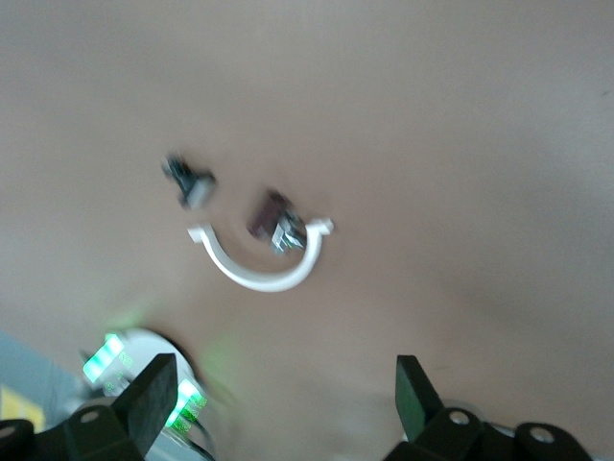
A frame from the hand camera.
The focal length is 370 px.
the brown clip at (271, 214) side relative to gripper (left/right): left
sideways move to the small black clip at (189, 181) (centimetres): left by 14.4
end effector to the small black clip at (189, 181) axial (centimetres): 32.0
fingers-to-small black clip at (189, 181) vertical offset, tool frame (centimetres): up by 10.2
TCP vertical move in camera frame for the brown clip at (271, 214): up
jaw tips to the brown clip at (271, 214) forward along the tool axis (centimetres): 30.9
